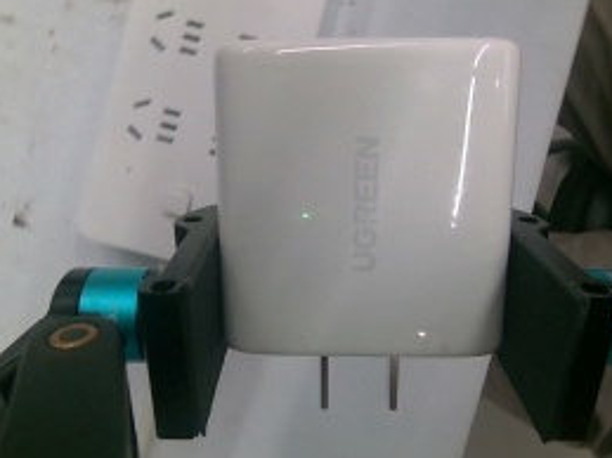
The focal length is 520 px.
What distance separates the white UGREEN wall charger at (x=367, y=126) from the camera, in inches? 3.3 in
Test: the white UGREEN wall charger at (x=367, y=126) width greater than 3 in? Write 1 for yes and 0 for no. 0
